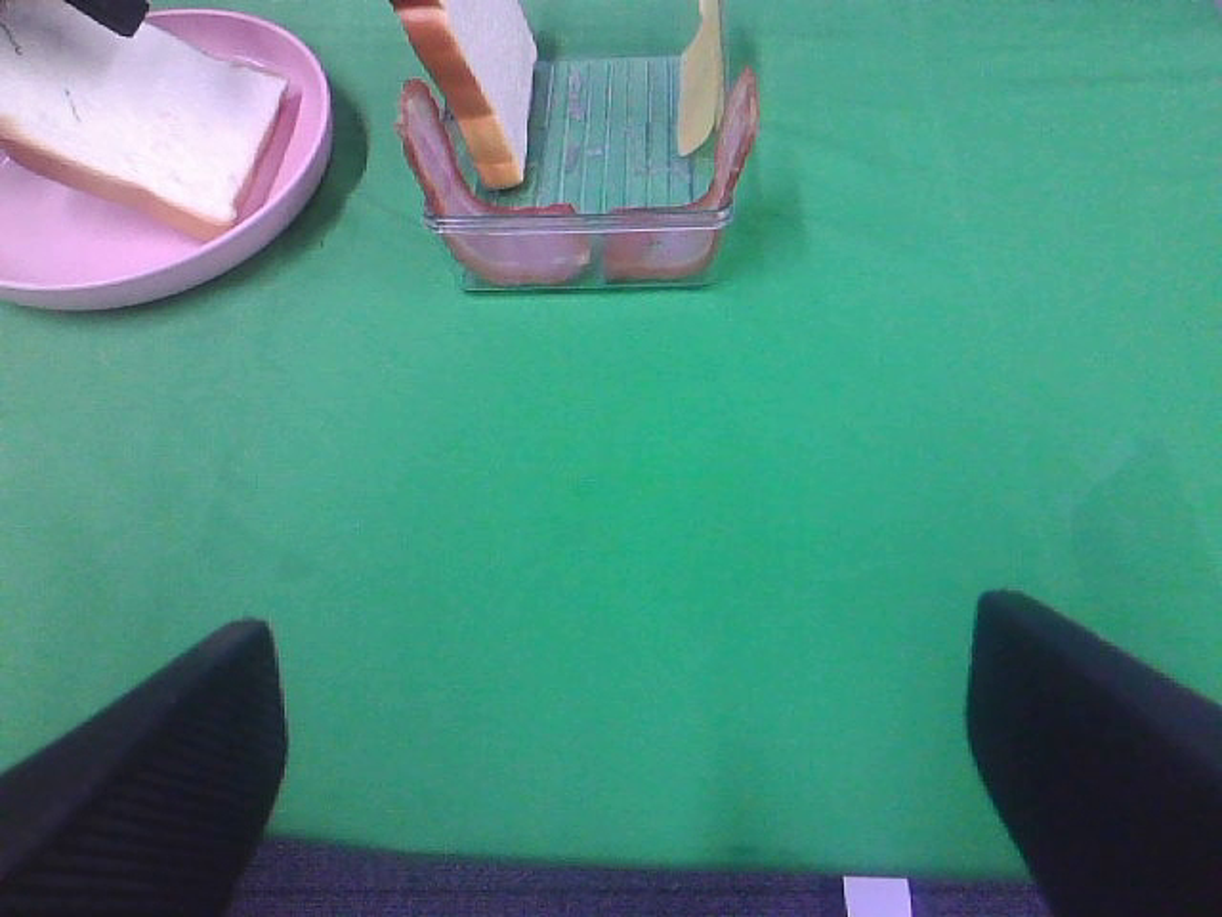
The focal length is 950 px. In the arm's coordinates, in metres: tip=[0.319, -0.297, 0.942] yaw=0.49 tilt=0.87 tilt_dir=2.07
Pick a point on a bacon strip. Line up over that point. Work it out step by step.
Bacon strip: at (510, 258)
Where the gripper would land: (607, 842)
Gap right in the image ≈ -0.040 m
Gap up in the image ≈ 0.235 m
Image right, in the arm's axes = (cos(yaw), sin(yaw)) = (cos(0.49), sin(0.49)) = (0.882, 0.471)
Image up, in the arm's axes = (-sin(yaw), cos(yaw)) = (-0.471, 0.882)
Move = gap right × image right + gap up × image up = -0.040 × (0.882, 0.471) + 0.235 × (-0.471, 0.882) = (-0.146, 0.188) m
Goal = tip + move = (0.319, -0.297) + (-0.146, 0.188) = (0.173, -0.109) m
Distance to move = √((-0.146)² + 0.188²) = 0.238 m
Lined up to begin with (within 0.02 m)? 0.238 ≥ 0.02, so no
